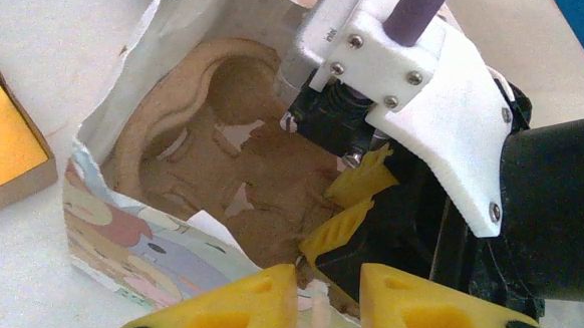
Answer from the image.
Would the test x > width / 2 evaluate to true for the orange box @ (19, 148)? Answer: No.
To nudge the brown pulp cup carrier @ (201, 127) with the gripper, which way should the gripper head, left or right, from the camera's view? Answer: Left.
